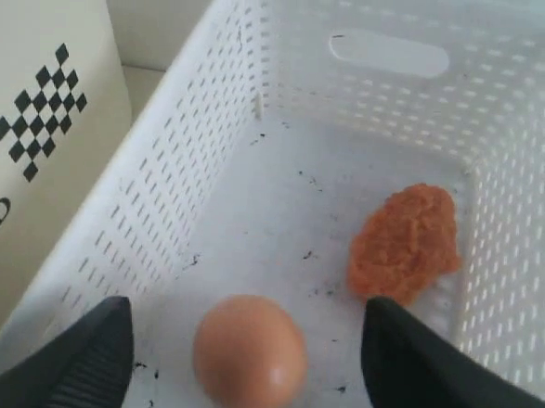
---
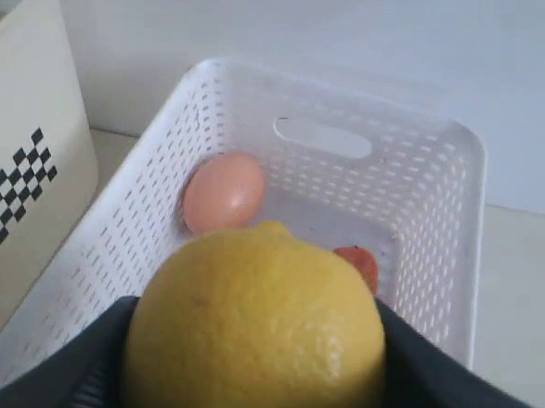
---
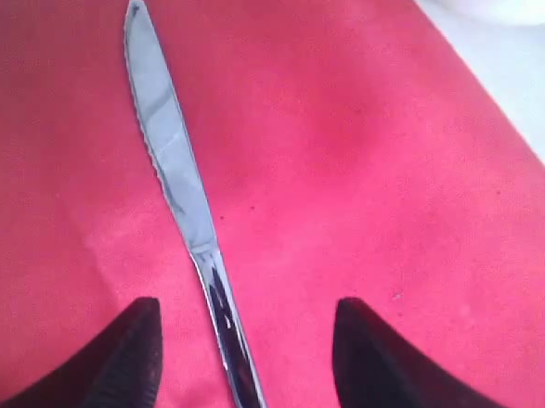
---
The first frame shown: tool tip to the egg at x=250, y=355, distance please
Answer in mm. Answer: Something like 35 mm.
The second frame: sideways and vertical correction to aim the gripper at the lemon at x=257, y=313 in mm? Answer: 0 mm right and 26 mm up should do it.
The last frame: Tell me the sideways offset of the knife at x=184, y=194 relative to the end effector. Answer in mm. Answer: 23 mm left or so.
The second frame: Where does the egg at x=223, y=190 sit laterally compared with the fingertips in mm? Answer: 13 mm left, approximately.
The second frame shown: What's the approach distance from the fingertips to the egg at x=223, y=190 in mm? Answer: Roughly 138 mm.
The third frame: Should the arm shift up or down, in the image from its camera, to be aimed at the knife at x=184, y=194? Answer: Go up.
